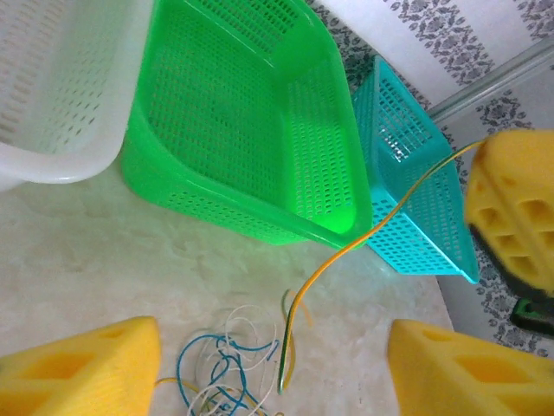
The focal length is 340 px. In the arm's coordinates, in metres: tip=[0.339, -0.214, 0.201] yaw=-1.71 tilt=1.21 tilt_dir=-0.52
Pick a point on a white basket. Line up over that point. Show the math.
White basket: at (72, 52)
Where the gripper would land: (62, 390)
Offset right in the image ≈ -0.080 m (measured in the arm's xy plane; from this camera angle, the point appears right of the landing spot)
Offset up in the image ≈ 0.236 m
Image right, in the arm's axes = (cos(yaw), sin(yaw)) = (cos(-1.71), sin(-1.71)) = (-0.139, -0.990)
Image up, in the arm's axes = (-sin(yaw), cos(yaw)) = (0.990, -0.139)
Move = offset right × image right + offset up × image up = -0.080 × (-0.139, -0.990) + 0.236 × (0.990, -0.139) = (0.245, 0.046) m
Goal = tip + move = (0.339, -0.214) + (0.245, 0.046) = (0.584, -0.168) m
Distance to move = √(0.245² + 0.046²) = 0.249 m
Lined up before moving (within 0.02 m)? 0.249 ≥ 0.02, so no
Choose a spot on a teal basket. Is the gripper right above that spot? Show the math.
Teal basket: at (426, 240)
Where the gripper would land: (62, 390)
Offset right in the image ≈ 0.336 m
Offset up in the image ≈ 0.188 m
Image right, in the arm's axes = (cos(yaw), sin(yaw)) = (cos(-1.71), sin(-1.71)) = (-0.139, -0.990)
Image up, in the arm's axes = (-sin(yaw), cos(yaw)) = (0.990, -0.139)
Move = offset right × image right + offset up × image up = 0.336 × (-0.139, -0.990) + 0.188 × (0.990, -0.139) = (0.139, -0.359) m
Goal = tip + move = (0.339, -0.214) + (0.139, -0.359) = (0.478, -0.573) m
Distance to move = √(0.139² + (-0.359)²) = 0.385 m
Lined up (within 0.02 m)? 0.385 ≥ 0.02, so no
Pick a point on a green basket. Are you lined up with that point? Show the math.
Green basket: at (243, 140)
Where the gripper would land: (62, 390)
Offset right in the image ≈ 0.110 m
Offset up in the image ≈ 0.278 m
Image right, in the arm's axes = (cos(yaw), sin(yaw)) = (cos(-1.71), sin(-1.71)) = (-0.139, -0.990)
Image up, in the arm's axes = (-sin(yaw), cos(yaw)) = (0.990, -0.139)
Move = offset right × image right + offset up × image up = 0.110 × (-0.139, -0.990) + 0.278 × (0.990, -0.139) = (0.260, -0.148) m
Goal = tip + move = (0.339, -0.214) + (0.260, -0.148) = (0.599, -0.362) m
Distance to move = √(0.260² + (-0.148)²) = 0.299 m
Lined up (within 0.02 m)? 0.299 ≥ 0.02, so no
